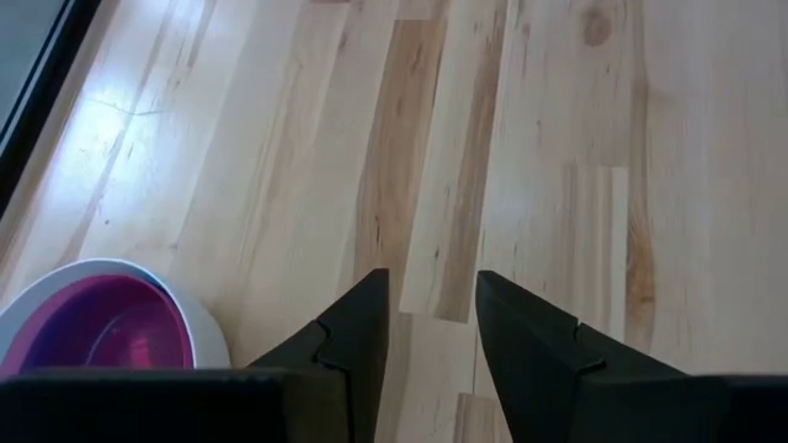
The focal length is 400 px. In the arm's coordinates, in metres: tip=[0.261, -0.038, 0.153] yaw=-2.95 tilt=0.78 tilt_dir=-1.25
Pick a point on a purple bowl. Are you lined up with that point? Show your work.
Purple bowl: pixel (106, 332)
Going straight down, the gripper lands at: (447, 353)
Gap right in the image ~ -0.239 m
Gap up in the image ~ 0.018 m
Image right, in the arm's axes = (cos(yaw), sin(yaw)) = (cos(-2.95), sin(-2.95)) = (-0.982, -0.190)
Image up, in the arm's axes = (-sin(yaw), cos(yaw)) = (0.190, -0.982)
Move = gap right * image right + gap up * image up = -0.239 * (-0.982, -0.190) + 0.018 * (0.190, -0.982) = (0.238, 0.028) m
Target = tip + move = (0.261, -0.038) + (0.238, 0.028) = (0.499, -0.010) m
Length of the move = sqrt(0.238**2 + 0.028**2) = 0.240 m
Lined up (within 0.02 m)? 0.240 >= 0.02, so no
